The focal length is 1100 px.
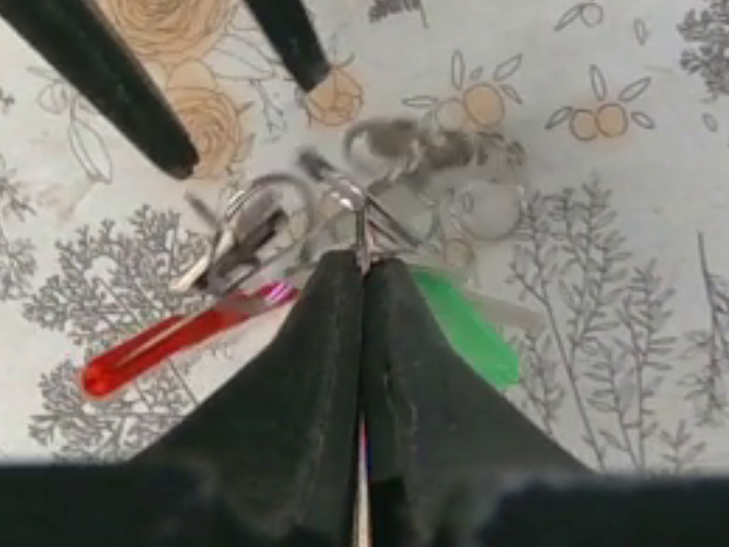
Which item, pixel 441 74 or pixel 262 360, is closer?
pixel 262 360

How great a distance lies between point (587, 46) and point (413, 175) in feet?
0.205

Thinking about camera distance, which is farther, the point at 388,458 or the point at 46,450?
the point at 46,450

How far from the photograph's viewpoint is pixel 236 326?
30.7 cm

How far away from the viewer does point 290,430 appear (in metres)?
0.088

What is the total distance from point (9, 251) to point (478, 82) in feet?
0.458

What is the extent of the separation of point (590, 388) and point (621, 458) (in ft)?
0.067

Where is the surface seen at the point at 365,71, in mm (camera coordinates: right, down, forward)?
(0, -58, 309)

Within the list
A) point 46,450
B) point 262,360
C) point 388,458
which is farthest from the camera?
point 46,450

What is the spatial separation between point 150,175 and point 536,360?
0.119 m

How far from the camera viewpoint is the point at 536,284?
0.307 metres

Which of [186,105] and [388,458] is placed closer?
[388,458]

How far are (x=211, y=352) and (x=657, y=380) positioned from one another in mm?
123

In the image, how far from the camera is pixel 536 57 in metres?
0.309

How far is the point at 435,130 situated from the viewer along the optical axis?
30.9cm

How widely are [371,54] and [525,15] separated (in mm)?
46

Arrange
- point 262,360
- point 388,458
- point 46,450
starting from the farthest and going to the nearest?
point 46,450 → point 262,360 → point 388,458

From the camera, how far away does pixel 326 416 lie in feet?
0.303

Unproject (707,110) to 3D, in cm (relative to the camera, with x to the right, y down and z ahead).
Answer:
(9.8, -4.7, 30.9)

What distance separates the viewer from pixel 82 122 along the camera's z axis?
0.309 m

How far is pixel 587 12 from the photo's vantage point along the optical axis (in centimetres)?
31.0

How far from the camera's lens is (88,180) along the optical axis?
308mm

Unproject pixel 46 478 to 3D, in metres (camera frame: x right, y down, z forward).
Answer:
(-0.010, 0.006, 0.035)
